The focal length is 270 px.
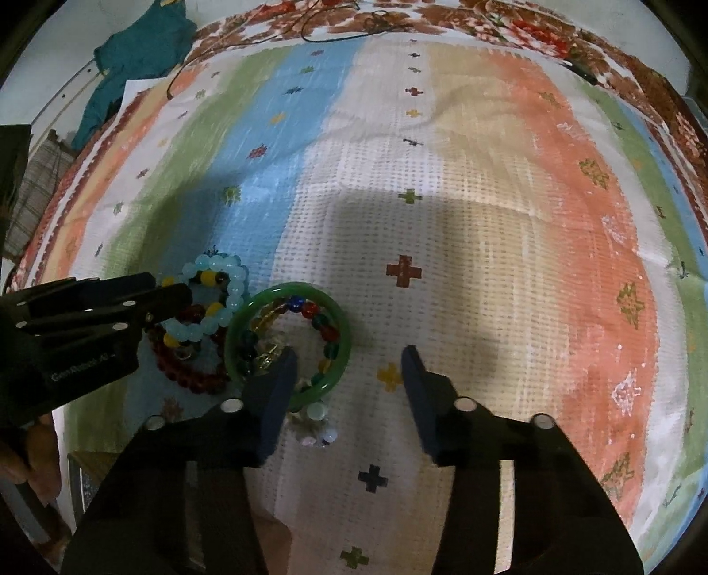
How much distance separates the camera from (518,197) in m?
0.166

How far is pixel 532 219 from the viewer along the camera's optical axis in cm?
15.9

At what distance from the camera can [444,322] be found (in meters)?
0.142

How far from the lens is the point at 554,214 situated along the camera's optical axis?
0.158 metres

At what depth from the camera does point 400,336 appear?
143mm

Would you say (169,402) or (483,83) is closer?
(169,402)

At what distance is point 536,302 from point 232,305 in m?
0.188

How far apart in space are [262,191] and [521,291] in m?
0.198

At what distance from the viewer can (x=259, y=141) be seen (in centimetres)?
22.5

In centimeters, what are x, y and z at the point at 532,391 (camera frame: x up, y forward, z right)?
(-5.9, 12.4, 10.3)

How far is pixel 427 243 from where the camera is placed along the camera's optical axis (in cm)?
16.1

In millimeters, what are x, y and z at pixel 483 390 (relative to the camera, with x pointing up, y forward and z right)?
(-55, 128, 71)

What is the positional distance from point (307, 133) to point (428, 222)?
0.143 m

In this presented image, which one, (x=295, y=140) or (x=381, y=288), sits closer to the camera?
(x=381, y=288)

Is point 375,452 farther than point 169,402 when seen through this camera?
No

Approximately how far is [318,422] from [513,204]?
190 mm

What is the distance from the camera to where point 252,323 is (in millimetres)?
153
